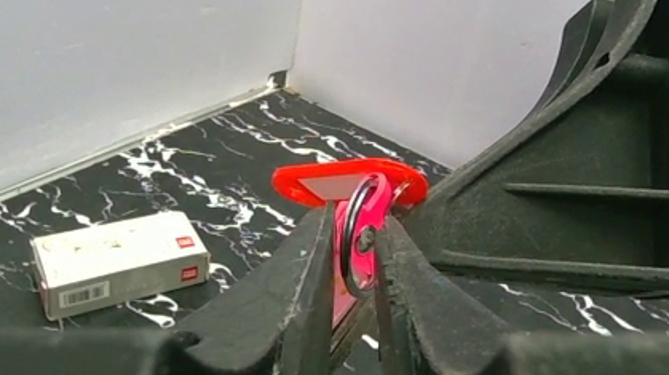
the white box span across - 0.057 meters
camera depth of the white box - 0.435 meters
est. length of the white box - 0.111 meters
